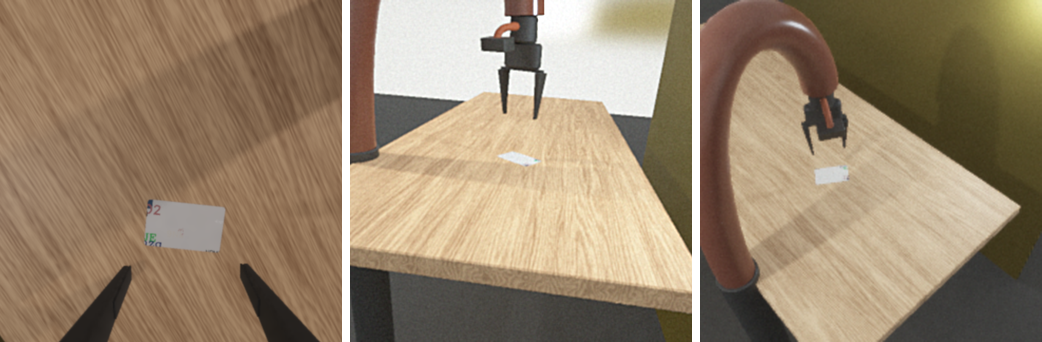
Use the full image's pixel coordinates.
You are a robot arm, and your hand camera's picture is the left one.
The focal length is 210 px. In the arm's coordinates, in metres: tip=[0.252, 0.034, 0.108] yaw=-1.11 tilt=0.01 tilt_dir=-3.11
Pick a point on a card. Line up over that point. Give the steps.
Card: at (184, 225)
Going straight down, the gripper lands at: (185, 219)
Gap right in the image ≈ -0.001 m
Gap up in the image ≈ -0.006 m
Image right, in the arm's axes = (cos(yaw), sin(yaw)) = (cos(-1.11), sin(-1.11)) = (0.445, -0.896)
Image up, in the arm's axes = (-sin(yaw), cos(yaw)) = (0.896, 0.445)
Move = gap right × image right + gap up × image up = -0.001 × (0.445, -0.896) + (-0.006) × (0.896, 0.445) = (-0.006, -0.002) m
Goal = tip + move = (0.252, 0.034) + (-0.006, -0.002) = (0.246, 0.032) m
Distance to move = √((-0.006)² + (-0.002)²) = 0.006 m
Lined up before the move (within 0.02 m)? 0.006 < 0.02, so yes
